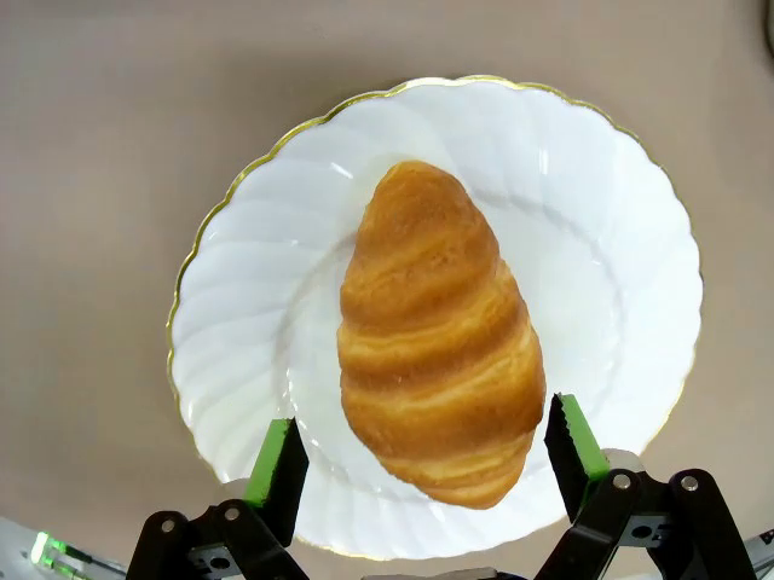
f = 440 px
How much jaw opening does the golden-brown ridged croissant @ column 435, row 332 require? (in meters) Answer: 0.062 meters
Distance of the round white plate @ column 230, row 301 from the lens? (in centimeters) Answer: 14.2 centimeters
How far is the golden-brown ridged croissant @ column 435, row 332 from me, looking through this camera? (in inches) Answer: 4.7 inches
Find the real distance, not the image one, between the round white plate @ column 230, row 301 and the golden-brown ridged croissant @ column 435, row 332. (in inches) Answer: 2.8 inches
